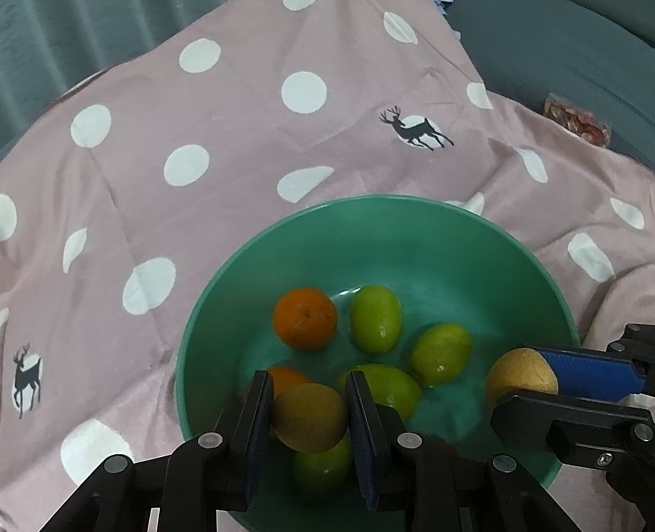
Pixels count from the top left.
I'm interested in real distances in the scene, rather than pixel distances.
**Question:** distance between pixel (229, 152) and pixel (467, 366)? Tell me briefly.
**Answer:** Roughly 0.387 m in a straight line.

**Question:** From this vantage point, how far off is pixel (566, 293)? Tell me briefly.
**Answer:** Pixel (566, 293) sits about 0.230 m away.

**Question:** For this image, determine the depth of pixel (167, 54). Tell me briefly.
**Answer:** 0.384 m from the camera.

